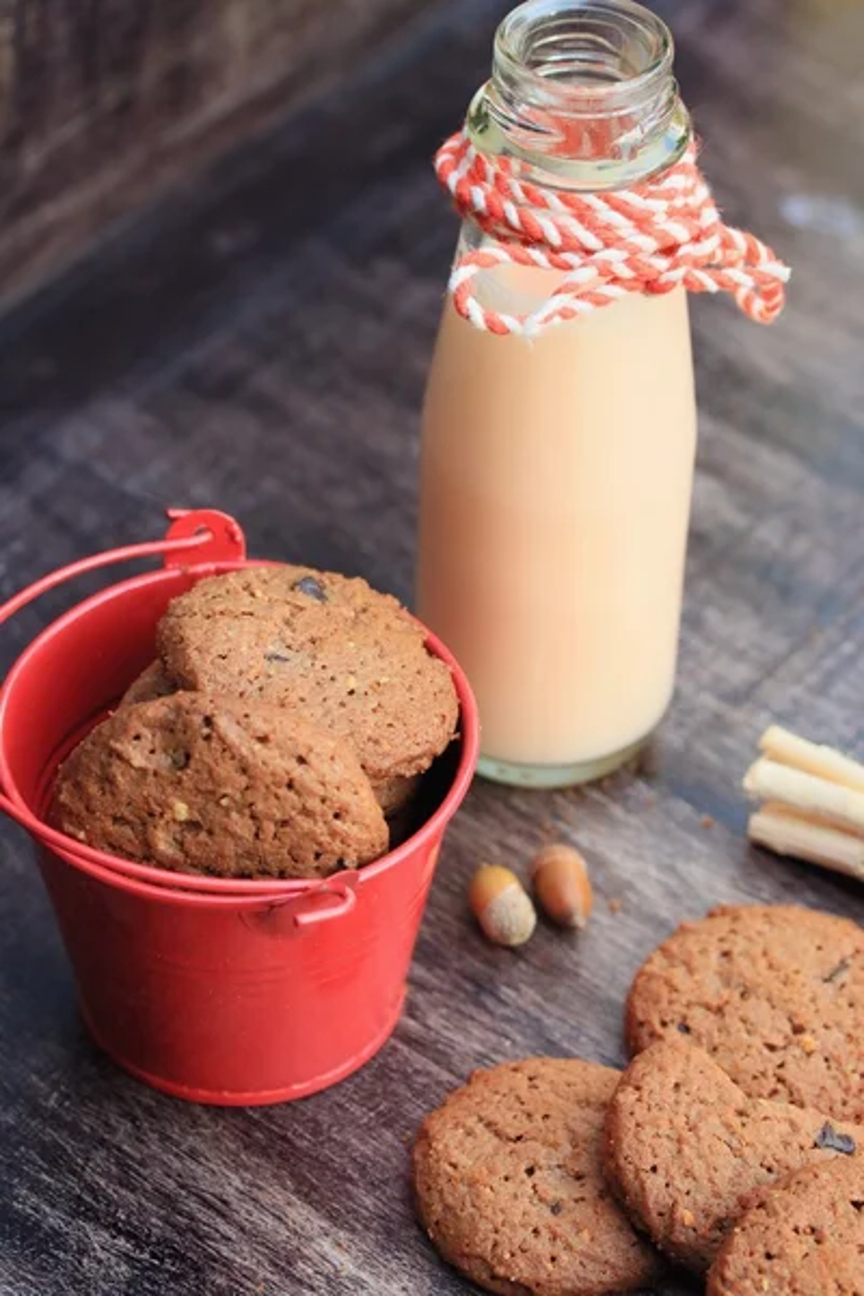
Query: Farther one, pixel (x=804, y=525) or the red and white striped twine at (x=603, y=240)? Tell me briefly.
Result: My answer is pixel (x=804, y=525).
Query: Which is farther from the spot the photo was taken from, pixel (x=5, y=523) or pixel (x=480, y=383)? Tell me briefly.
Result: I'd go with pixel (x=5, y=523).
Query: From the camera, how far is pixel (x=163, y=318)? Answer in cm. Tell me briefly.
Result: Roughly 93.0 cm from the viewpoint.
